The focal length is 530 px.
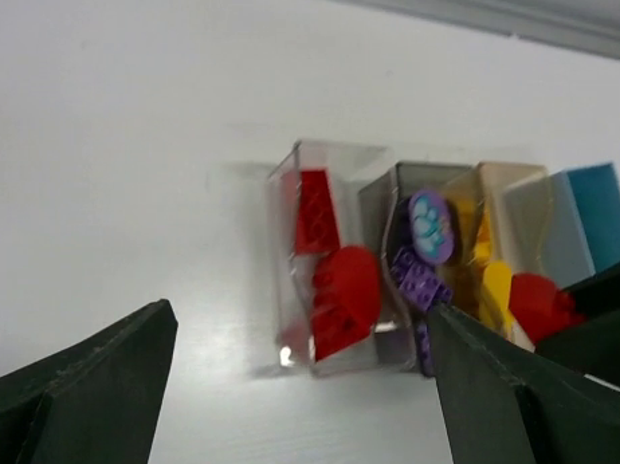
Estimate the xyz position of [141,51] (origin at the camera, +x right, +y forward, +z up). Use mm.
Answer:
(-126, 400, 135)

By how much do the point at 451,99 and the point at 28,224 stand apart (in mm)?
389

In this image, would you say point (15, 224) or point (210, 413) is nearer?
point (15, 224)

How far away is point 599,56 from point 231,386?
0.591 metres

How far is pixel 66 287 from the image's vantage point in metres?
0.342

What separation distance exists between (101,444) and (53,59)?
34.3 centimetres

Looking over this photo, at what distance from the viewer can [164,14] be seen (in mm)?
414

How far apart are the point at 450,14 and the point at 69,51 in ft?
1.214

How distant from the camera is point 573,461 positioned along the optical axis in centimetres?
6.3

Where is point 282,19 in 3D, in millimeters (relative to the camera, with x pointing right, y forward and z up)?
(-23, 458, 183)

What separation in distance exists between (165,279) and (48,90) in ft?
0.500

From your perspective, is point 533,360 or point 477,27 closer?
point 533,360

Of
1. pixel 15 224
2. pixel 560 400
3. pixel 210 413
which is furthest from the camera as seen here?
pixel 210 413

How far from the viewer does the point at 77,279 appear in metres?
0.346

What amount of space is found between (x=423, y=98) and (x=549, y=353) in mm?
304

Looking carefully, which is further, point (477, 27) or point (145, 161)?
point (477, 27)

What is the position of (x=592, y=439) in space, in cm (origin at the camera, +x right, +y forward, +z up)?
(3.3, 5.9, -2.4)

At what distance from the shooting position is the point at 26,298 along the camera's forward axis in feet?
1.087

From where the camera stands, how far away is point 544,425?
7.2cm

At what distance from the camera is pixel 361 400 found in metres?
0.409

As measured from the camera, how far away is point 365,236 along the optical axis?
43.9cm

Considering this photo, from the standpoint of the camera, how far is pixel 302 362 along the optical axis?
38.5 centimetres

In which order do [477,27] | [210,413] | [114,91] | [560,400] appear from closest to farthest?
1. [560,400]
2. [210,413]
3. [114,91]
4. [477,27]
